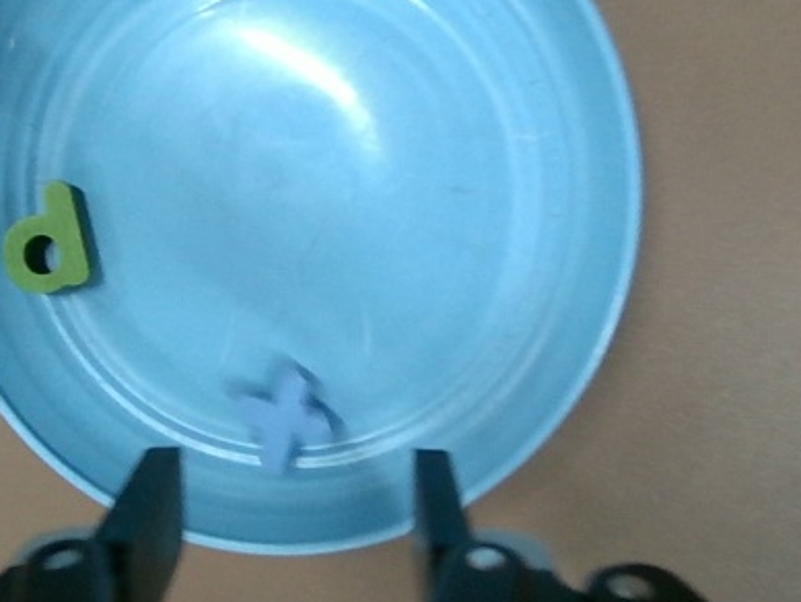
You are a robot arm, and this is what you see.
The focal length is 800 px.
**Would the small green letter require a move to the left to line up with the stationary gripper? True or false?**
False.

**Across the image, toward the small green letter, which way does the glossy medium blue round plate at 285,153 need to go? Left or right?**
left

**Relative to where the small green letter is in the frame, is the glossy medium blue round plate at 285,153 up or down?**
up

